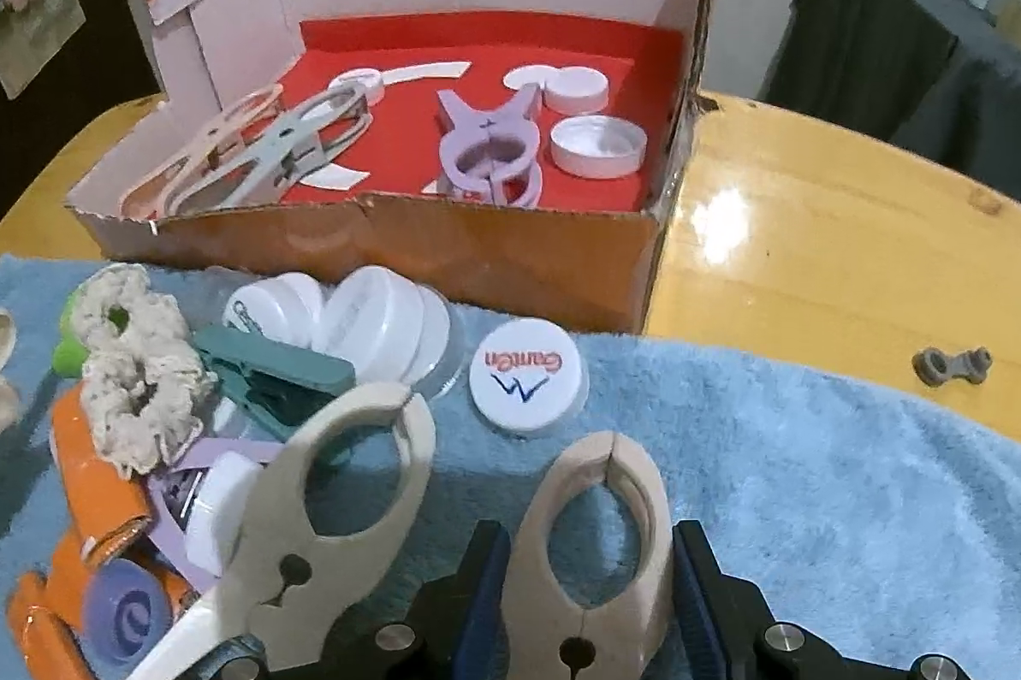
> If the grey clip located at [933, 363] were spun around to face directly away from the cap located at [529, 379], which side of the picture would it be facing, right or left?
right
> Scanning the picture right to left like Arabic text, which would you reach first, the cap located at [529, 379] or the grey clip located at [933, 363]?
the grey clip
